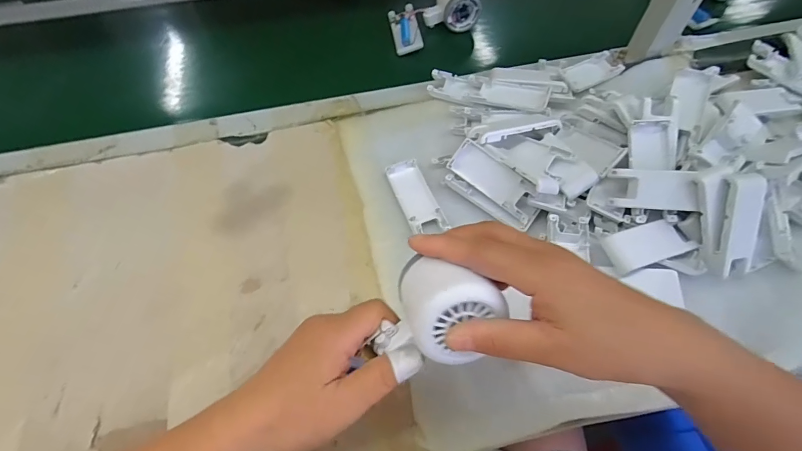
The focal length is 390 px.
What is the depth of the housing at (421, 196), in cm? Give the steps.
Edge pixels: (403, 161), (440, 231)
True size ~ 9.0 cm
Size in pixels = sqrt((440 - 403)**2 + (231 - 161)**2) = 79 px
Depth = focal length * true size / size in pixels = 390 * 9.0 / 79 = 44.4 cm
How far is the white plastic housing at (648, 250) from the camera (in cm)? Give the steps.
Edge pixels: (616, 271), (695, 242)
True size ~ 8.4 cm
Size in pixels = sqrt((695 - 616)**2 + (271 - 242)**2) = 84 px
Depth = focal length * true size / size in pixels = 390 * 8.4 / 84 = 39.0 cm
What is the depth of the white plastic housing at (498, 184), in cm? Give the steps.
Edge pixels: (451, 155), (535, 217)
True size ~ 11.3 cm
Size in pixels = sqrt((535 - 451)**2 + (217 - 155)**2) = 104 px
Depth = focal length * true size / size in pixels = 390 * 11.3 / 104 = 42.4 cm
